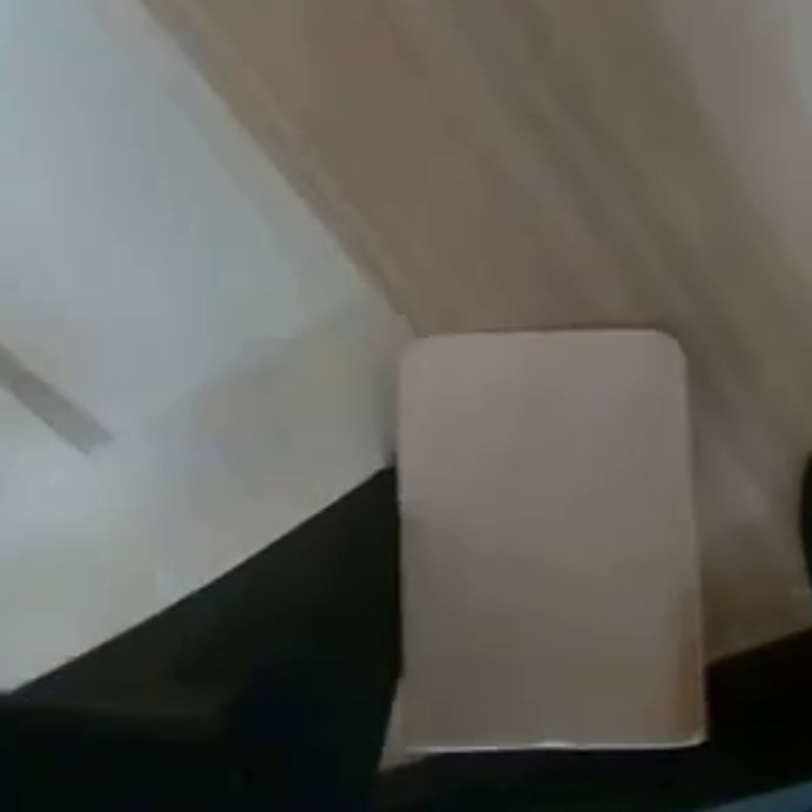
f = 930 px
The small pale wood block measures 2.9 centimetres across.
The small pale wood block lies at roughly 9.2 centimetres from the camera.
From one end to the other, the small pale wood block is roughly 4.1 centimetres.
